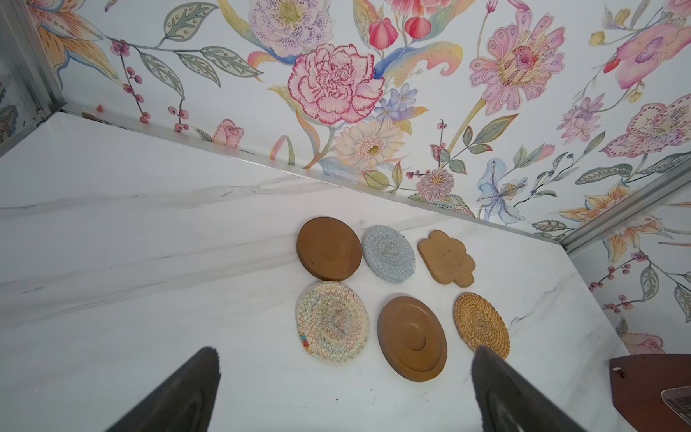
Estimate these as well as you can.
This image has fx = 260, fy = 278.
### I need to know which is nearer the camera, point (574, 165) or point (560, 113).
point (560, 113)

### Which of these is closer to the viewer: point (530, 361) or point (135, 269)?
point (135, 269)

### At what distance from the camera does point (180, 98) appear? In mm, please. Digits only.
443

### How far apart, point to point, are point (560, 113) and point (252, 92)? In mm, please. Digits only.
563

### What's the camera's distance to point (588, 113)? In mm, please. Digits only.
489

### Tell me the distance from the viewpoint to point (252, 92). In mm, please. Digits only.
441

